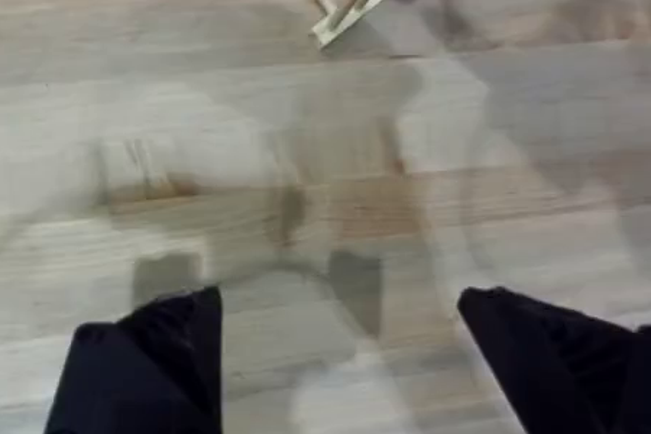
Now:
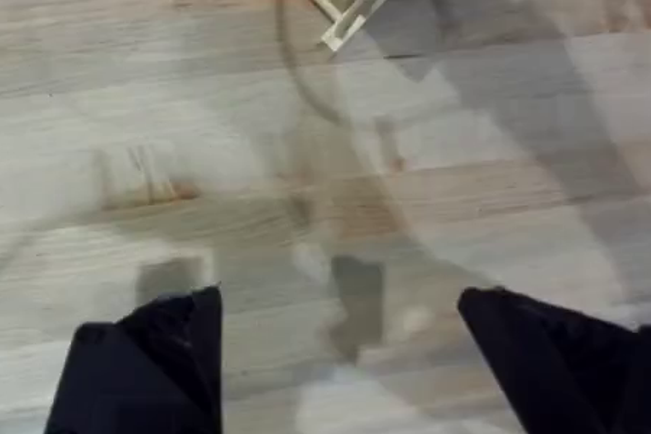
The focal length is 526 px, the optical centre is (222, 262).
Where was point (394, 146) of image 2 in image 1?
[394, 148]
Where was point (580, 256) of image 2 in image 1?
[578, 264]
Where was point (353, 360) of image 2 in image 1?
[351, 363]
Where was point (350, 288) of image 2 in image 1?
[347, 290]
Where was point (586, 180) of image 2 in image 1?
[587, 187]
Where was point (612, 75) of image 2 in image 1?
[618, 82]
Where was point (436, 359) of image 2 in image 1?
[430, 364]
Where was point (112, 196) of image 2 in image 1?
[108, 190]
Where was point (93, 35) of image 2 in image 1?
[92, 24]
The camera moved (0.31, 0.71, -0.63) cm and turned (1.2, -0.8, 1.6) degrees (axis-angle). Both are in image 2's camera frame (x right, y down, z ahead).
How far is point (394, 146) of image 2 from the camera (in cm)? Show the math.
Match in image 1: (394, 148)
Lens distortion: small
With the camera's turn undone = (394, 148) rotated by (-1.2, 0.8, -1.6) degrees = (398, 154)
Disparity in y = 154 - 146 = 8 px, too small to triangulate
Depth by eye ≈ 41.8 cm
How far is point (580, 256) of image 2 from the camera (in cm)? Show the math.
Match in image 1: (578, 264)
Lens distortion: small
With the camera's turn undone = (578, 264) rotated by (-1.2, 0.8, -1.6) degrees = (589, 265)
Disparity in x = 589 - 580 = 9 px, too small to triangulate
Depth by eye ≈ 43.7 cm
